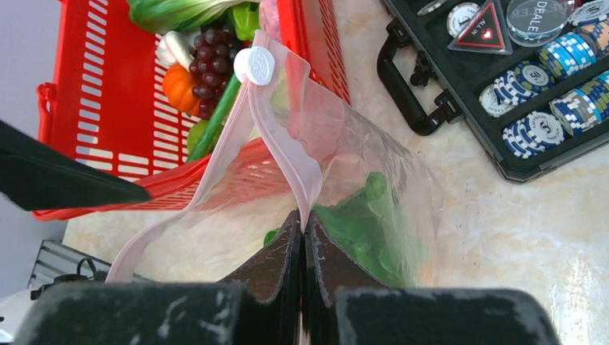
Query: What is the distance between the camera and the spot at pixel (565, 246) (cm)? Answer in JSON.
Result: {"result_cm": 33.9}
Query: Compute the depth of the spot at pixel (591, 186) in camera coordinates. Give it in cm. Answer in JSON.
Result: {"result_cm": 33.9}
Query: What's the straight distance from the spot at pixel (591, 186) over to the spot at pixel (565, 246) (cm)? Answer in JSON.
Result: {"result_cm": 6.7}
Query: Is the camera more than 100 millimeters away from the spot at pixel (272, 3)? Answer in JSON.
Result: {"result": true}
